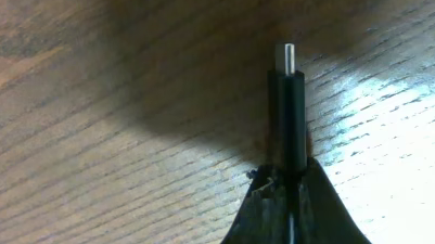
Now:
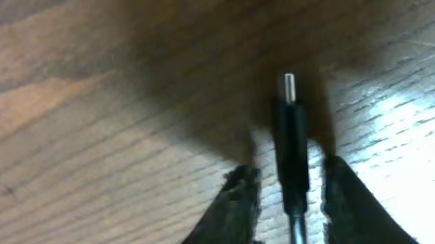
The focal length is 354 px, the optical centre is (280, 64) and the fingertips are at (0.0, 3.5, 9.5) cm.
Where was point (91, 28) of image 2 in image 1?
[34, 1]
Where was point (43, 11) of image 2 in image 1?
out of view
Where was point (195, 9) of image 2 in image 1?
out of view
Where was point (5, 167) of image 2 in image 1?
out of view
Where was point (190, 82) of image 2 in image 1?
[145, 59]
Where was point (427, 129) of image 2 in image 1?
[393, 104]
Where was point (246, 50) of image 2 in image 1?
[202, 22]
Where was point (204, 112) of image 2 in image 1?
[161, 90]
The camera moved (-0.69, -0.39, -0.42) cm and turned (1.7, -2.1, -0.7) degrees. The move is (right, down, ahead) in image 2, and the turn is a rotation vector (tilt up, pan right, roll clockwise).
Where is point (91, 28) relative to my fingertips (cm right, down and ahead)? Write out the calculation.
In image 1: (34, 1)
Lens distortion: small
Corrected for the turn = (34, 1) rotated by (-1.7, 2.1, 0.7) degrees = (55, 10)
Shift in x = 55 - 91 = -36 px
Pixels from centre = 55 - 280 = -225 px
Depth = (focal length * move right - pixels from centre * move ahead) / shift = (354 * (-0.69) - (-225) * (-0.42)) / (-36) = (-244.26 - 94.5) / (-36) = -338.76 / (-36) = 9.4 cm
Right of the camera = (x - centre x) * depth / focal length = (91 - 280) * 9.4 / 354 = -5.0 cm
Down from the camera = (y - centre y) * depth / focal length = (28 - 64) * 9.4 / 354 = -1.0 cm
Offset = (right, down, depth) - fingertips = (-5.0, -1.0, 9.4) - (0.0, 3.5, 9.5) = (-5.0, -4.5, -0.1) cm
Between the fingers? no
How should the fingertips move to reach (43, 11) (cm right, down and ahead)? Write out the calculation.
In image 1: out of view, so can't triangulate
Estimated depth ~ 9.0 cm
Right of the camera = (x - centre x) * depth / focal length = (43 - 280) * 9.0 / 354 = -6.0 cm
Down from the camera = (y - centre y) * depth / focal length = (11 - 64) * 9.0 / 354 = -1.3 cm
Offset = (right, down, depth) - fingertips = (-6.0, -1.3, 9.0) - (0.0, 3.5, 9.5) = (-6.0, -4.8, -0.5) cm
Between the fingers? no
